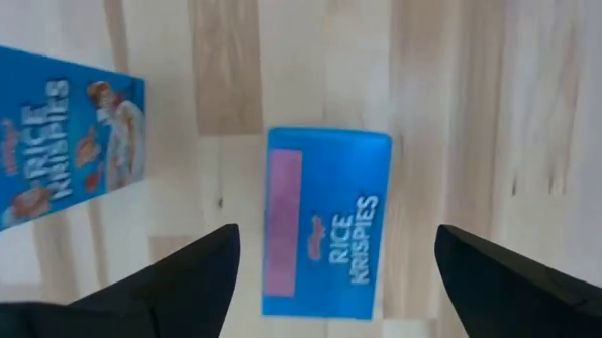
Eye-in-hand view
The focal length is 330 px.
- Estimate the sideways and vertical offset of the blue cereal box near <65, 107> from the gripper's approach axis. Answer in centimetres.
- left 12.6 centimetres / up 3.6 centimetres
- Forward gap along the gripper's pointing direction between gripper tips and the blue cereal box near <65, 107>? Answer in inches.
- 2.3 inches
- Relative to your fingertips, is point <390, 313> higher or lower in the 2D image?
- lower
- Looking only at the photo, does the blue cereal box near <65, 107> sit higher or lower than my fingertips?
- higher
